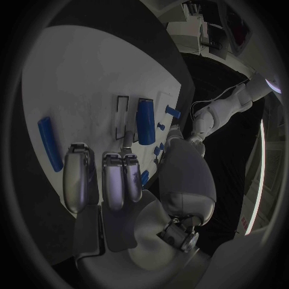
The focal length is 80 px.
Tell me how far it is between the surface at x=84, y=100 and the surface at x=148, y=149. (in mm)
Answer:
200 millimeters
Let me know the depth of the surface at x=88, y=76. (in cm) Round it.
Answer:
7 centimeters
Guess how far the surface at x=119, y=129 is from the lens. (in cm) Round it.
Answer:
12 centimeters
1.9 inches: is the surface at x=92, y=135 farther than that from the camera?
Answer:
yes
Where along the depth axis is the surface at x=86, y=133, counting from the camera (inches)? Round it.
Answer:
4 inches
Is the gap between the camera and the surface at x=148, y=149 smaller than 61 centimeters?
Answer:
yes
